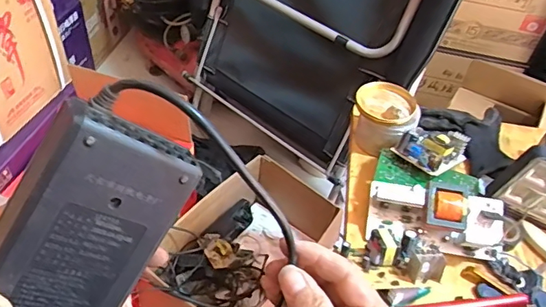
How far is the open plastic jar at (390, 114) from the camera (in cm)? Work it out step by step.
Opposite edges: (376, 81), (376, 156)
Physical size ~ 11.0 cm
Apparent size = 156 - 81 = 75 px
Focal length ~ 480 px
Depth = focal length * physical size / apparent size = 480 * 11.0 / 75 = 70.4 cm
